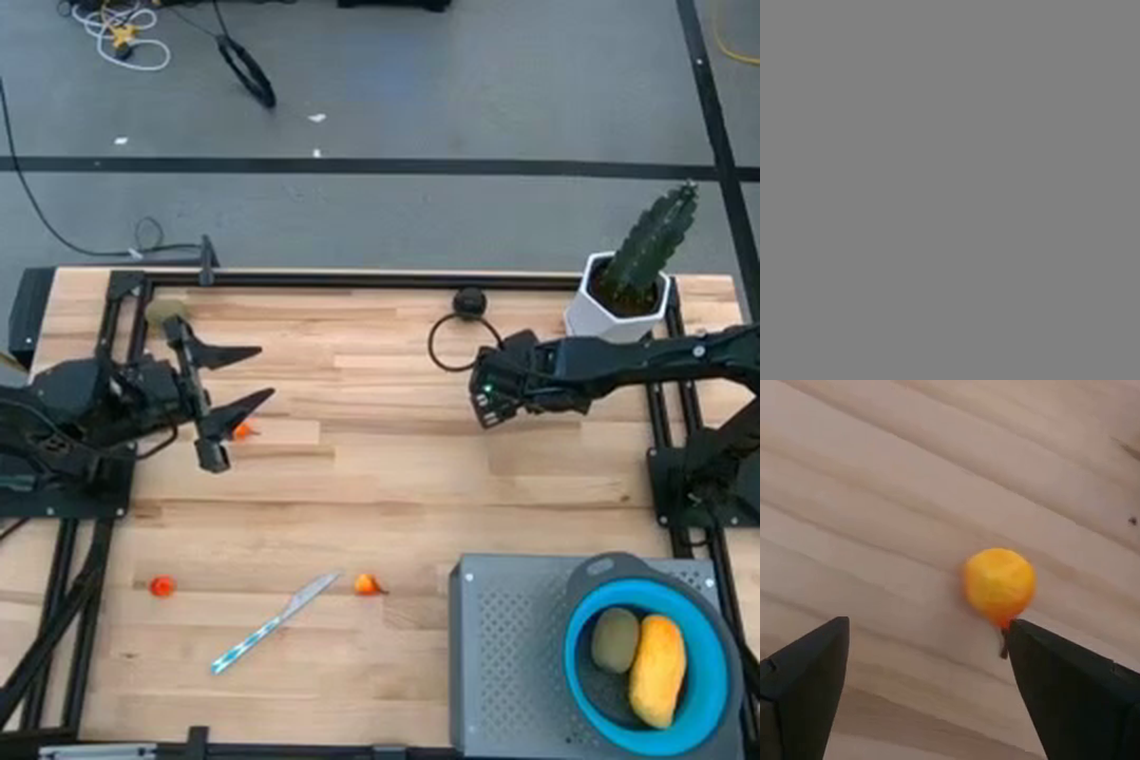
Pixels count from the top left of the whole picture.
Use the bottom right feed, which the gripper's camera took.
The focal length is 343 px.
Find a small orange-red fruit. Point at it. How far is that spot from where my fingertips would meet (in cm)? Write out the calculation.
Where the fingertips would meet: at (937, 630), depth ≈ 10.9 cm
Small orange-red fruit: at (999, 586), depth ≈ 14.2 cm
Forward = object depth − fingertip depth = 14.2 − 10.9 = 3.3 cm
Right of the fingertips ≈ 2.9 cm
Down from the fingertips ≈ -1.3 cm
Total distance = √(forward² + right² + down²) = √(3.3² + 2.9² + (-1.3)²) = 4.6 cm
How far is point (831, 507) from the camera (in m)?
0.16
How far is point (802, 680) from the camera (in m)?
0.07
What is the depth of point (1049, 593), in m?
0.17
